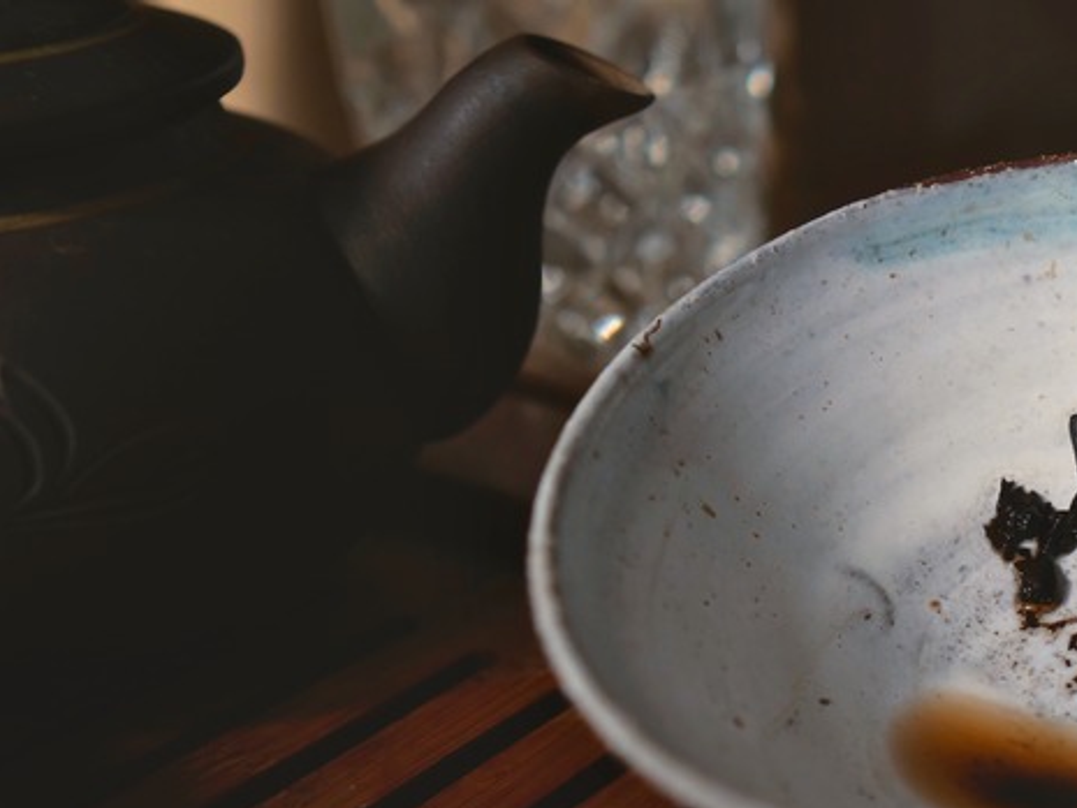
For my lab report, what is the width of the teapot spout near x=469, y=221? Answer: The teapot spout near x=469, y=221: about 0.021 m.
